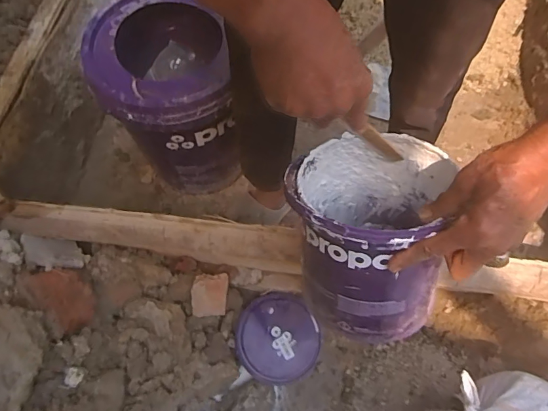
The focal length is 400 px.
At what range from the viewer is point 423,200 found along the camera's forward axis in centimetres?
52.7

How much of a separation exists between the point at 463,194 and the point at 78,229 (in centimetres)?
57.5

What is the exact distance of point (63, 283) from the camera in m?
0.668

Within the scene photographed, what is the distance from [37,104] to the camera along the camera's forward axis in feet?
2.650

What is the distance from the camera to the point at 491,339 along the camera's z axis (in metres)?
0.745

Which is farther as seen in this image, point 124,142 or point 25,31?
point 124,142

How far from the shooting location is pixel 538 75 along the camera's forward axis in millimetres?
1021

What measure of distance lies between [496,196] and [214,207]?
2.429ft

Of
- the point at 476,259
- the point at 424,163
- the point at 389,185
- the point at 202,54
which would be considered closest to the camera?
the point at 476,259

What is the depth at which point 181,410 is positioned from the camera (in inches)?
29.13

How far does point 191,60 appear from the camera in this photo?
0.799m

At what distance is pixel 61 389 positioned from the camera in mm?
639

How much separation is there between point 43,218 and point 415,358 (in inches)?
27.72

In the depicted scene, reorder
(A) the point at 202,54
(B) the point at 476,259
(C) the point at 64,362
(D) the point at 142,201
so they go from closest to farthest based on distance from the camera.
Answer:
(B) the point at 476,259
(C) the point at 64,362
(A) the point at 202,54
(D) the point at 142,201

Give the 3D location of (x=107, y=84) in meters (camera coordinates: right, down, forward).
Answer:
(-0.283, -0.207, 0.687)

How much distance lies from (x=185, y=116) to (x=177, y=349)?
0.432m

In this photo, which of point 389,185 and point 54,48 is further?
point 54,48

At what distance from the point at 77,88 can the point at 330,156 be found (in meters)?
0.707

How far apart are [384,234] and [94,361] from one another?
1.934 ft

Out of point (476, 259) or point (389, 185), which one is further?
point (389, 185)

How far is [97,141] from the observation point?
1.039 m

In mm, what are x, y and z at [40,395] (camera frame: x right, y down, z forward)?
(-350, 286, 605)

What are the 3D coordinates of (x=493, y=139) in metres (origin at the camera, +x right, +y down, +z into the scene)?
(0.571, -0.173, 1.050)
